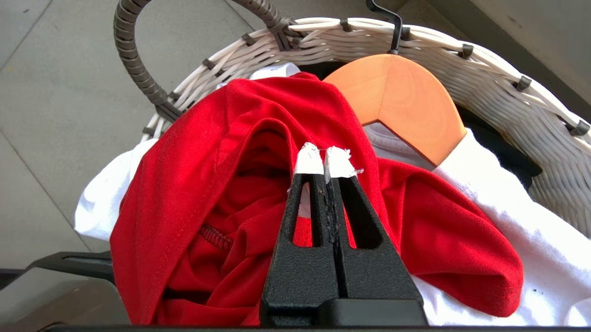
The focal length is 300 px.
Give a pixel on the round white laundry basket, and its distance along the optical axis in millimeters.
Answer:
[485,73], 197 millimeters

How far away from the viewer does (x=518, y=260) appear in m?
0.169

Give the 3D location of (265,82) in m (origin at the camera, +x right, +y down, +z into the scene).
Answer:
(-0.021, -0.056, 0.201)

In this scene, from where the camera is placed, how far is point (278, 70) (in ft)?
0.807

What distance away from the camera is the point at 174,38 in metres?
0.646

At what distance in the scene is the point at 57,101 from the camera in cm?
71.1

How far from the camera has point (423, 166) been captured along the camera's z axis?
0.669 ft

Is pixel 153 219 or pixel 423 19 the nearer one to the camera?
pixel 153 219

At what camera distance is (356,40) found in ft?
0.746

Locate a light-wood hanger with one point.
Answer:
(397, 97)

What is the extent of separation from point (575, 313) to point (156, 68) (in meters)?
0.737

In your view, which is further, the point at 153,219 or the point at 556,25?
the point at 556,25

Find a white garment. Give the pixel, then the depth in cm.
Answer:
[498, 221], 17.6 cm

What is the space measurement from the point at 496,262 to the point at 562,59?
35.6 centimetres

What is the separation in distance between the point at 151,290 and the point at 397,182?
15.4 centimetres

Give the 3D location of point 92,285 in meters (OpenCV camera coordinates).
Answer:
(-0.255, 0.147, 0.372)

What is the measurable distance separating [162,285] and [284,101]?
0.125 m

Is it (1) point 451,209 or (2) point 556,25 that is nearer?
(1) point 451,209

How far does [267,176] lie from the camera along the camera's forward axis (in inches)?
6.95

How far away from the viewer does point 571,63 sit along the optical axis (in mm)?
370
